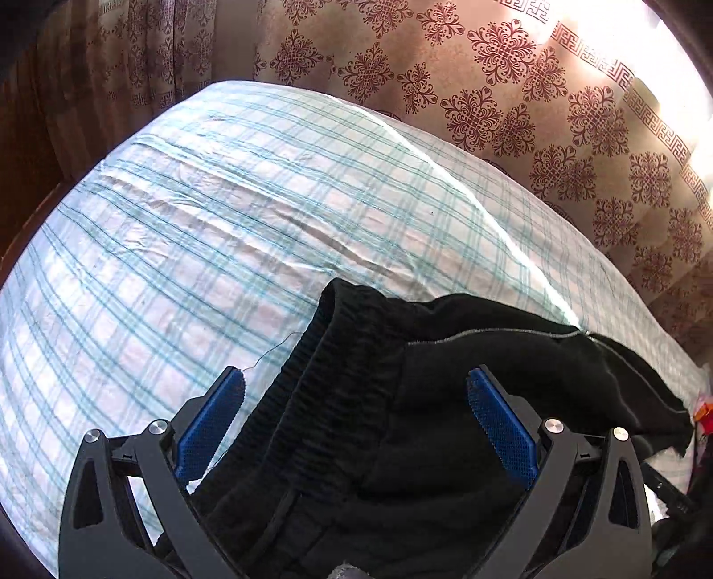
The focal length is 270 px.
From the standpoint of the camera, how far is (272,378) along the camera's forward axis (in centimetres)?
15.0

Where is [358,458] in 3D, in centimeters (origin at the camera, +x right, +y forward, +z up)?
(0.2, 11.2, -7.7)

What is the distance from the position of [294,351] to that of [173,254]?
0.373 feet

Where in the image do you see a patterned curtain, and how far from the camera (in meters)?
(490, 89), 0.335 meters

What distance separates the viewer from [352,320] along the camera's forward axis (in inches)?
5.18

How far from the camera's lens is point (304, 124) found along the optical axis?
0.242 m

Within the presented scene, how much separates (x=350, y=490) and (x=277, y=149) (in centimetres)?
25.6

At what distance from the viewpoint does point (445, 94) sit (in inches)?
15.45

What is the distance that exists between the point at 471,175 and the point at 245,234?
0.818 ft

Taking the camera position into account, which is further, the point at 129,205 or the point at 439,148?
the point at 439,148

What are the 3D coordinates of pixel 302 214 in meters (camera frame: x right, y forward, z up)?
(-0.037, 0.191, 0.056)

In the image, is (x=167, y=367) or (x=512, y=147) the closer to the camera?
(x=167, y=367)

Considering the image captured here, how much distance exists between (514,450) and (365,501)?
0.252ft

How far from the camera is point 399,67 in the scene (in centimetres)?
41.9

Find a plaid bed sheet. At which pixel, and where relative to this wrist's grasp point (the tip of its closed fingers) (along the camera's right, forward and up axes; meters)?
(201, 223), offset (-0.111, 0.043, 0.085)

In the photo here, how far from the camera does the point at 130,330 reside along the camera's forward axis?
13.2 centimetres

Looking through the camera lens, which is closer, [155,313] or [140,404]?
[140,404]

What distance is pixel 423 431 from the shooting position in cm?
12.4

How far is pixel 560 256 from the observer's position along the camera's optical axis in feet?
0.833
